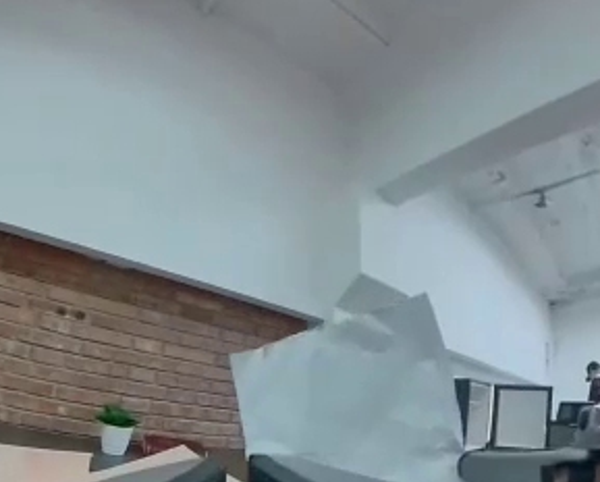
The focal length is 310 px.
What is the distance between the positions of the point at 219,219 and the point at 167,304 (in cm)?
43.0

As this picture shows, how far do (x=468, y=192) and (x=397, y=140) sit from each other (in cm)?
180.6

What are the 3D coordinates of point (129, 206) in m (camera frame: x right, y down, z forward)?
(-0.641, -0.154, 1.104)

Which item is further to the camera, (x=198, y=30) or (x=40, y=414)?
(x=198, y=30)

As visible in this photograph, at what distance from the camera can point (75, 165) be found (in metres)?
1.018

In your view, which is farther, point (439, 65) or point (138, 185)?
point (439, 65)

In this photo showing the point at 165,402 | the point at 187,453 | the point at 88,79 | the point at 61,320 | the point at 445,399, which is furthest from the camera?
the point at 88,79

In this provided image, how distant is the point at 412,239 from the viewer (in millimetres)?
2276

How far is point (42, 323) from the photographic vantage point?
87.0 cm

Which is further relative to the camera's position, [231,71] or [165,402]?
[231,71]

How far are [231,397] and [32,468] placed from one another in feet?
3.040

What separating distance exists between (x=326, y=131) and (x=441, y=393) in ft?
6.547

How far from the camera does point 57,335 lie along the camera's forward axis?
2.913ft

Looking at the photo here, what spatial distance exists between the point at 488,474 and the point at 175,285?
49.93 inches

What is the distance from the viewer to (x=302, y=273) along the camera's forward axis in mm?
1541

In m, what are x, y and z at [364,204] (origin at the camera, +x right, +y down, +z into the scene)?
(0.332, -0.191, 1.669)

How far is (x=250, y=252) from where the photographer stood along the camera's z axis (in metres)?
1.384

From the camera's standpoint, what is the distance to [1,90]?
0.901 meters

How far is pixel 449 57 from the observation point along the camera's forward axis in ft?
5.461

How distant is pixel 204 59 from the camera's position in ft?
5.307

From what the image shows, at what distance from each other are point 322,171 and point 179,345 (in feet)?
4.149

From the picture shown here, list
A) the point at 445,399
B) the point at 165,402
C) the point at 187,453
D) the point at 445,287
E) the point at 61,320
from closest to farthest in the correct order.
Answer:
the point at 445,399, the point at 187,453, the point at 61,320, the point at 165,402, the point at 445,287

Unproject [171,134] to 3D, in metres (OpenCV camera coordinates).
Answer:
(-0.552, -0.496, 1.328)
